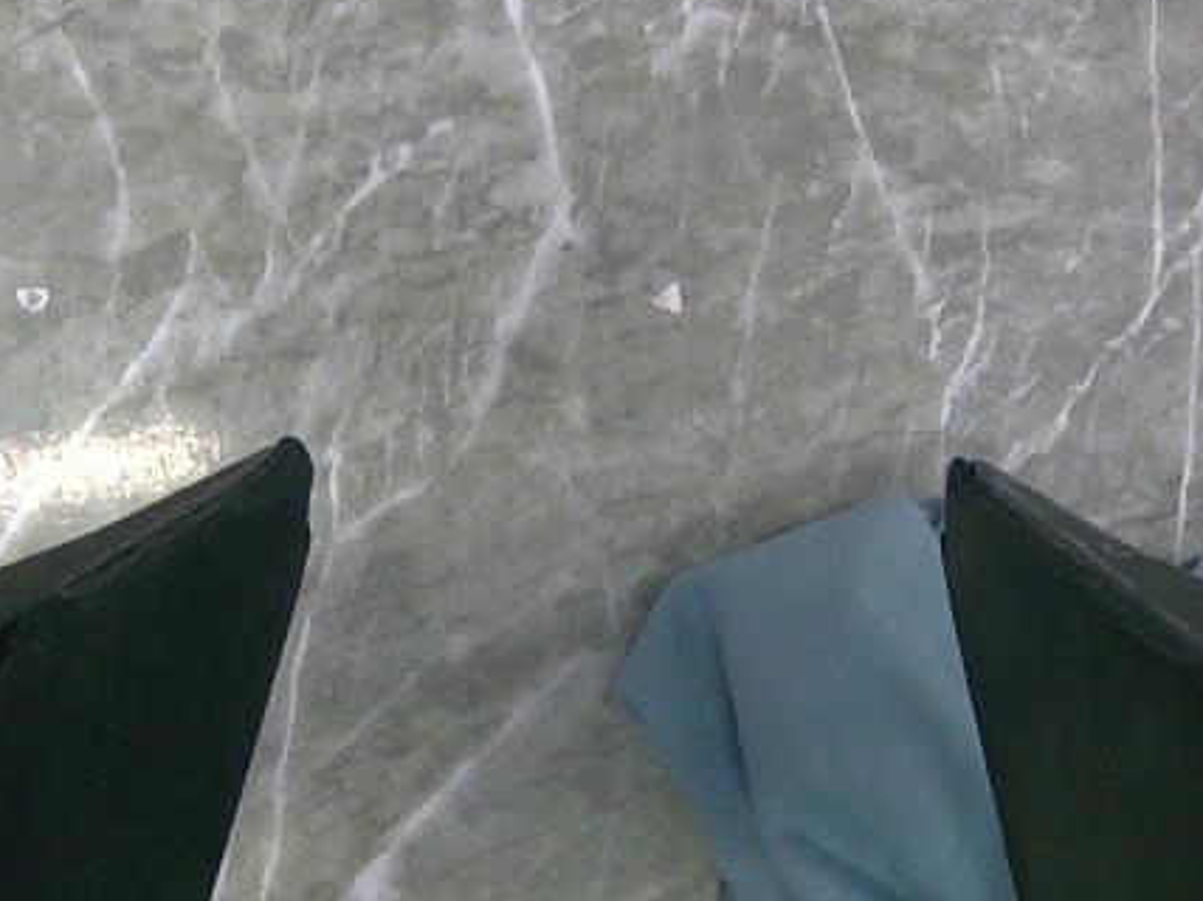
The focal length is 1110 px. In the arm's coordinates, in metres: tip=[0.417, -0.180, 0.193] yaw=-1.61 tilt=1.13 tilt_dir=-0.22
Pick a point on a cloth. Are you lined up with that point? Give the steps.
Cloth: pixel (793, 679)
Spot straight below the gripper: (421, 529)
Gap right in the image ≈ 0.095 m
Gap up in the image ≈ -0.038 m
Image right, in the arm's axes = (cos(yaw), sin(yaw)) = (cos(-1.61), sin(-1.61)) = (-0.039, -0.999)
Image up, in the arm's axes = (-sin(yaw), cos(yaw)) = (0.999, -0.039)
Move = gap right · image right + gap up · image up = 0.095 · (-0.039, -0.999) + (-0.038) · (0.999, -0.039) = (-0.042, -0.093) m
Target = tip + move = (0.417, -0.180) + (-0.042, -0.093) = (0.375, -0.273) m
Length of the move = √((-0.042)² + (-0.093)²) = 0.102 m
Lined up (within 0.02 m)? 0.102 ≥ 0.02, so no
